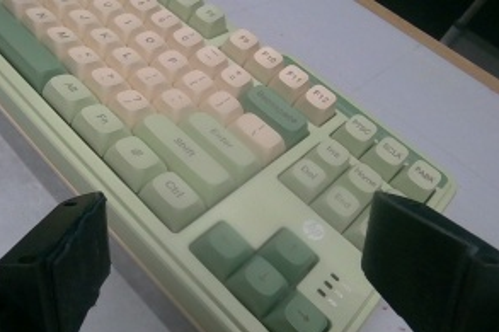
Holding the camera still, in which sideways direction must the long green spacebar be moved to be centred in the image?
right
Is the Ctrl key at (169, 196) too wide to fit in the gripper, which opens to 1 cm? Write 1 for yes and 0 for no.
1
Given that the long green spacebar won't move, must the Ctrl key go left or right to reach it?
left
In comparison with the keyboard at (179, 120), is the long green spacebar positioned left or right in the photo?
left
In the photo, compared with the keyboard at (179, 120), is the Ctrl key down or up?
down
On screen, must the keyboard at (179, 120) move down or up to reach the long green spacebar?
up
